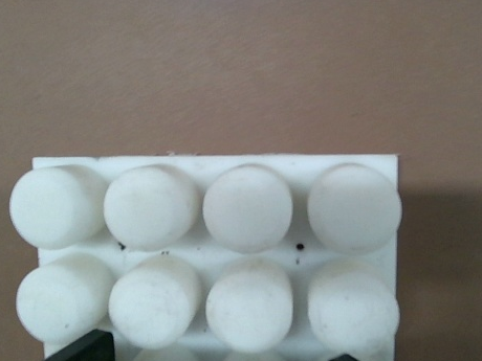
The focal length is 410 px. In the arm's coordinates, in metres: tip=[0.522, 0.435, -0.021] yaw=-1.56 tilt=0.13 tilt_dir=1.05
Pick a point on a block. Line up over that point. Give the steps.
Block: at (231, 272)
Spot straight below the gripper: (231, 322)
Offset right in the picture ≈ 0.006 m
Offset up in the picture ≈ 0.031 m
Picture right, in the arm's axes = (cos(yaw), sin(yaw)) = (cos(-1.56), sin(-1.56)) = (0.011, -1.000)
Picture up, in the arm's axes = (-sin(yaw), cos(yaw)) = (1.000, 0.011)
Move = offset right * picture right + offset up * picture up = 0.006 * (0.011, -1.000) + 0.031 * (1.000, 0.011) = (0.031, -0.006) m
Goal = tip + move = (0.522, 0.435) + (0.031, -0.006) = (0.553, 0.429) m
Length of the move = sqrt(0.031^2 + (-0.006)^2) = 0.032 m
Lined up before moving (within 0.02 m)? 0.032 >= 0.02, so no
